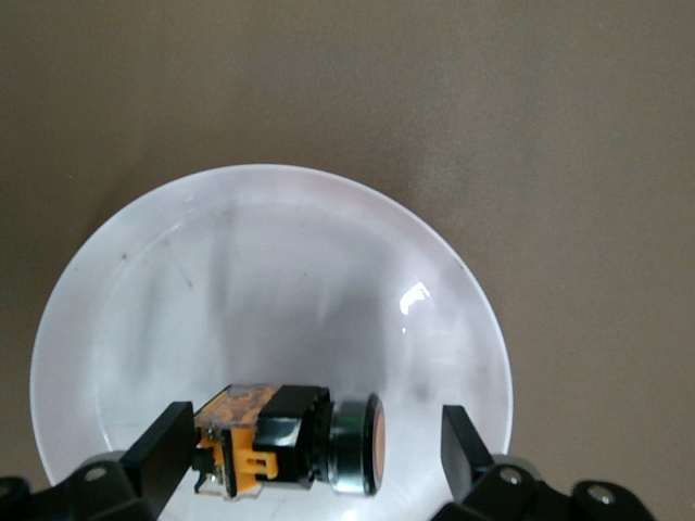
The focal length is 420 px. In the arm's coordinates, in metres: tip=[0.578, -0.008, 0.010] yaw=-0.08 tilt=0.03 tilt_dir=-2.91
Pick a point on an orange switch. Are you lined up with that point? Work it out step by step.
Orange switch: at (294, 440)
Going straight down, the gripper lands at: (322, 415)
Error right in the image: about -0.007 m
Error up in the image: about 0.003 m
Image right, in the arm's axes = (cos(yaw), sin(yaw)) = (cos(-0.08), sin(-0.08)) = (0.997, -0.080)
Image up, in the arm's axes = (-sin(yaw), cos(yaw)) = (0.080, 0.997)
Move = error right * image right + error up * image up = -0.007 * (0.997, -0.080) + 0.003 * (0.080, 0.997) = (-0.007, 0.004) m
Target = tip + move = (0.578, -0.008) + (-0.007, 0.004) = (0.571, -0.004) m
Distance to move = sqrt((-0.007)^2 + 0.004^2) = 0.008 m
Lined up (within 0.02 m)? 0.008 < 0.02, so yes
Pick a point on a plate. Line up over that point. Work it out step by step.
Plate: at (273, 282)
Going straight down, the gripper lands at: (322, 415)
Error right in the image: about -0.020 m
Error up in the image: about 0.051 m
Image right, in the arm's axes = (cos(yaw), sin(yaw)) = (cos(-0.08), sin(-0.08)) = (0.997, -0.080)
Image up, in the arm's axes = (-sin(yaw), cos(yaw)) = (0.080, 0.997)
Move = error right * image right + error up * image up = -0.020 * (0.997, -0.080) + 0.051 * (0.080, 0.997) = (-0.016, 0.052) m
Target = tip + move = (0.578, -0.008) + (-0.016, 0.052) = (0.562, 0.044) m
Distance to move = sqrt((-0.016)^2 + 0.052^2) = 0.054 m
Lined up already (within 0.02 m)? 0.054 >= 0.02, so no
